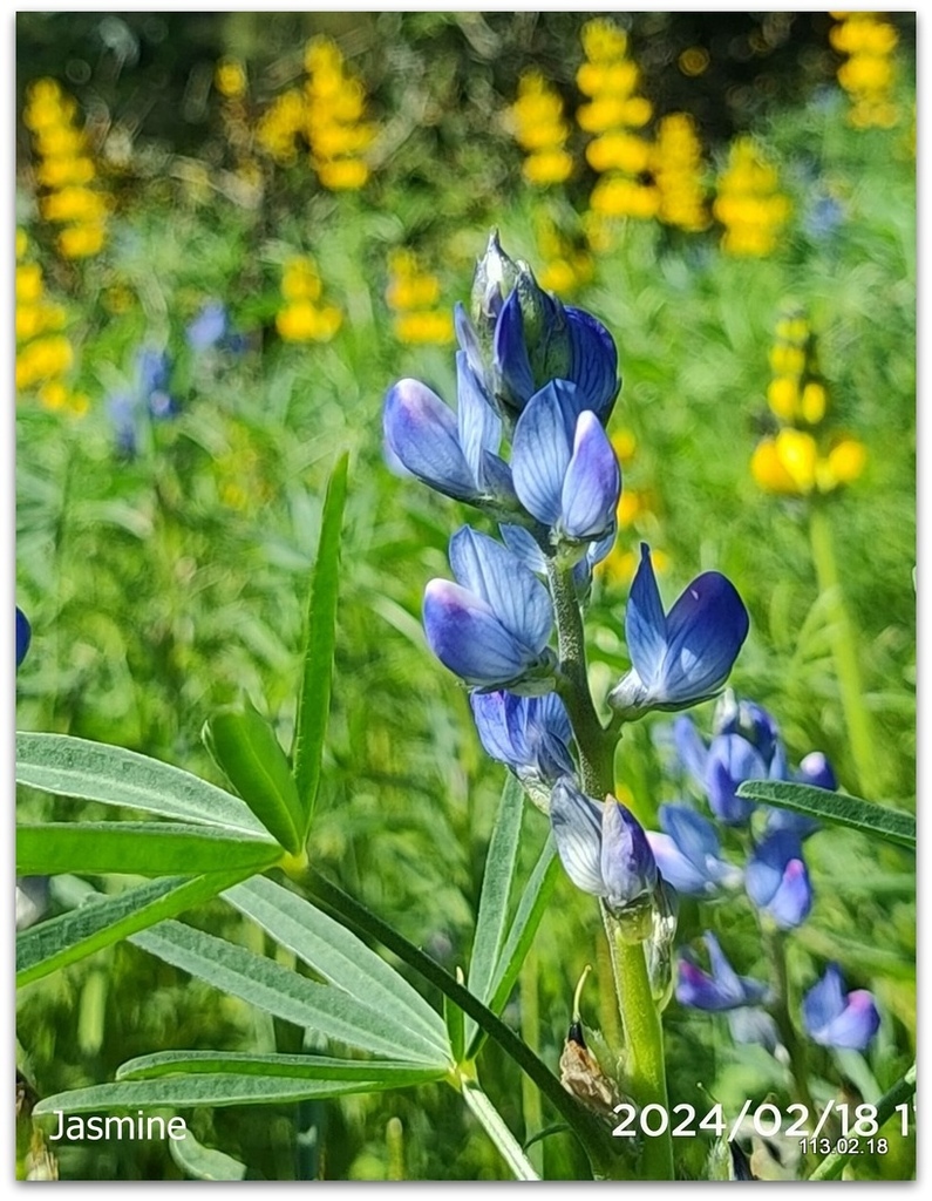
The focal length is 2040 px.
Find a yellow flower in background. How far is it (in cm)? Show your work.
Position in the image: (616, 128)
Edges: (600, 17), (625, 216)
Apparent span = √((625 - 600)² + (216 - 17)²) = 201 px
True span ≈ 11.0 cm
Distance = focal length · true span / apparent span = 2040 · 11.0 / 201 = 111.6 cm
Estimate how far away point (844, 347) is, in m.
1.066
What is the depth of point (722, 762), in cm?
67.0
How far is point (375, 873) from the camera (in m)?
0.923
